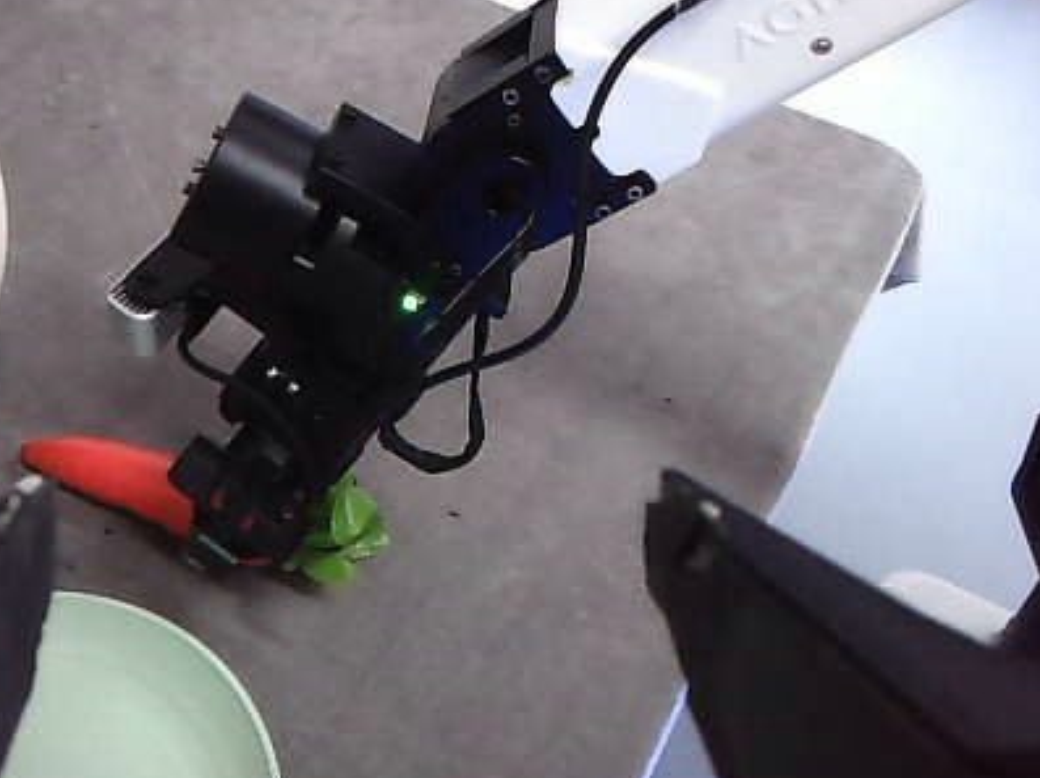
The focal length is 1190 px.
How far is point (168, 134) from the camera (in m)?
0.830
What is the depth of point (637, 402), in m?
0.663
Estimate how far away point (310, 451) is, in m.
0.460
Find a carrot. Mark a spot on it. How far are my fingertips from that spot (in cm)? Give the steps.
Where the fingertips would meet: at (354, 514), depth ≈ 13.3 cm
Carrot: at (121, 475), depth ≈ 55.6 cm
Ahead = object depth - fingertip depth = 55.6 - 13.3 = 42.3 cm
Right of the fingertips ≈ -10.9 cm
Down from the fingertips ≈ 6.7 cm
Straight-line distance = sqrt(ahead^2 + right^2 + down^2) = sqrt(42.3^2 + (-10.9)^2 + 6.7^2) = 44.2 cm
